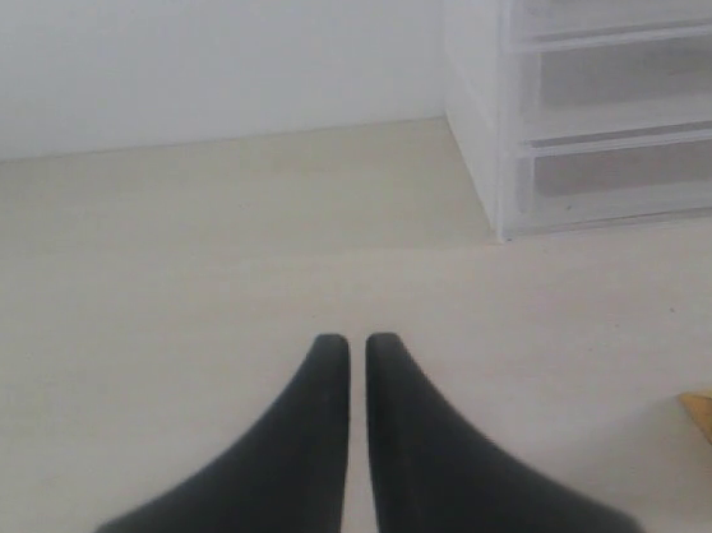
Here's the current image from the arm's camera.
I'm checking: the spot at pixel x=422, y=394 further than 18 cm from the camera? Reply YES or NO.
NO.
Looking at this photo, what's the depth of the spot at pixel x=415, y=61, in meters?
0.624 m.
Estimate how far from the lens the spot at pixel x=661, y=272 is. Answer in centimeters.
42.4 cm.
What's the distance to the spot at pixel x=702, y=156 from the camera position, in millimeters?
436 mm.
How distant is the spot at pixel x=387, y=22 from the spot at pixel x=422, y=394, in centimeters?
56.8 cm.
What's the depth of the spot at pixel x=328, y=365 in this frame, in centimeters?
10.1 cm.
